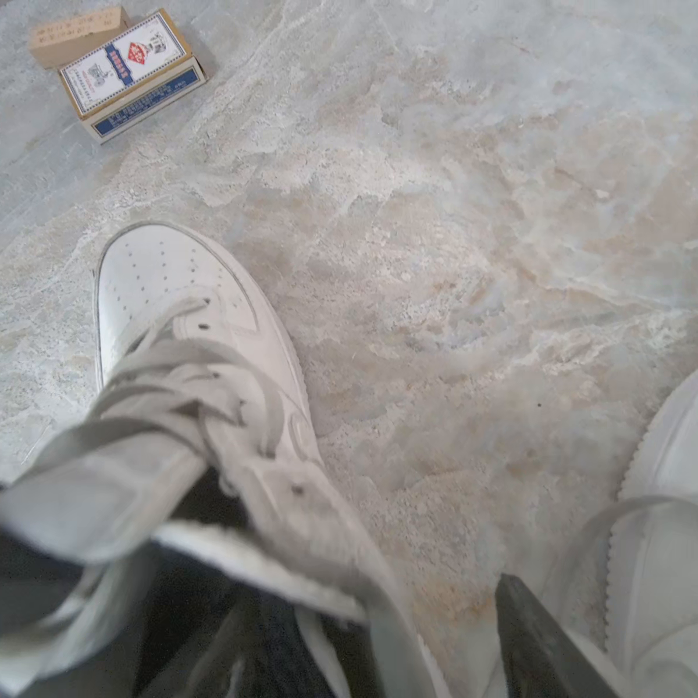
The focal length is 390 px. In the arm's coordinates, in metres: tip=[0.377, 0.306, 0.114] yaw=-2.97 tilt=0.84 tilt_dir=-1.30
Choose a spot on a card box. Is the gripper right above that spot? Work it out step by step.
Card box: at (130, 73)
Where the gripper would land: (399, 565)
Offset right in the image ~ -0.190 m
Offset up in the image ~ 0.304 m
Image right, in the arm's axes = (cos(yaw), sin(yaw)) = (cos(-2.97), sin(-2.97)) = (-0.985, -0.171)
Image up, in the arm's axes = (-sin(yaw), cos(yaw)) = (0.171, -0.985)
Move = offset right * image right + offset up * image up = -0.190 * (-0.985, -0.171) + 0.304 * (0.171, -0.985) = (0.239, -0.267) m
New position = tip + move = (0.377, 0.306) + (0.239, -0.267) = (0.616, 0.039) m
Length of the move = sqrt(0.239**2 + (-0.267)**2) = 0.358 m
Lined up (within 0.02 m)? 0.358 >= 0.02, so no
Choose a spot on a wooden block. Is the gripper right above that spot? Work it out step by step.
Wooden block: at (76, 35)
Where the gripper would land: (399, 565)
Offset right in the image ~ -0.254 m
Offset up in the image ~ 0.363 m
Image right, in the arm's axes = (cos(yaw), sin(yaw)) = (cos(-2.97), sin(-2.97)) = (-0.985, -0.171)
Image up, in the arm's axes = (-sin(yaw), cos(yaw)) = (0.171, -0.985)
Move = offset right * image right + offset up * image up = -0.254 * (-0.985, -0.171) + 0.363 * (0.171, -0.985) = (0.312, -0.314) m
New position = tip + move = (0.377, 0.306) + (0.312, -0.314) = (0.689, -0.008) m
Length of the move = sqrt(0.312**2 + (-0.314)**2) = 0.443 m
Lined up (within 0.02 m)? 0.443 >= 0.02, so no
